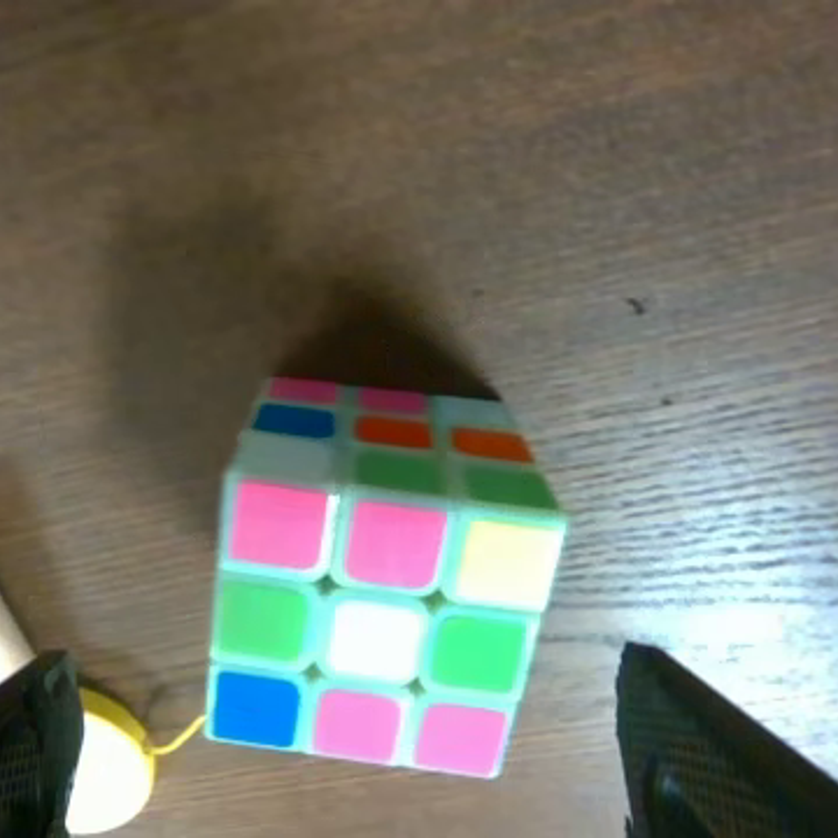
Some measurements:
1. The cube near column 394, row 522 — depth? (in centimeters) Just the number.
12.5
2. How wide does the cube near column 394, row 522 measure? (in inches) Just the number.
2.2
